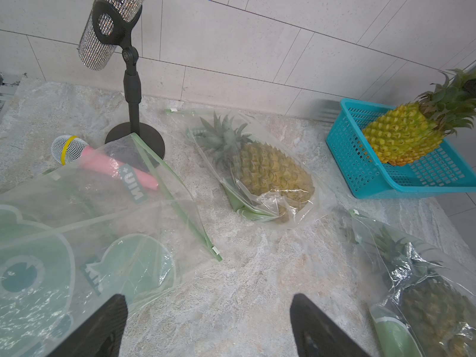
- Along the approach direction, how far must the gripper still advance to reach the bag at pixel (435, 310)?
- around 130 millimetres
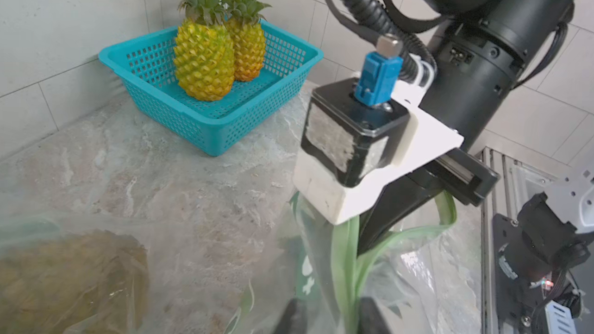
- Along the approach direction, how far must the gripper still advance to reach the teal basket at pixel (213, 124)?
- around 341 millimetres
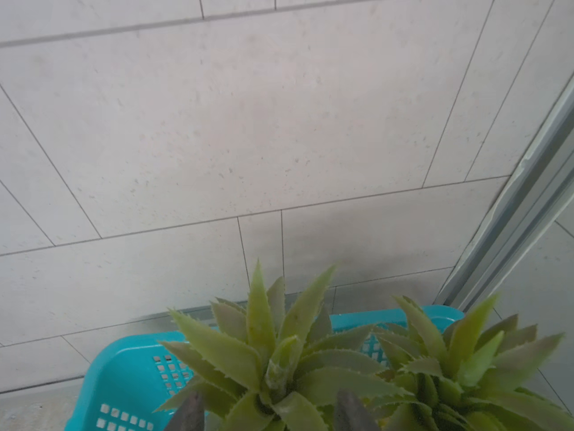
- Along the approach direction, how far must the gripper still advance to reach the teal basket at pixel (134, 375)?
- around 139 millimetres
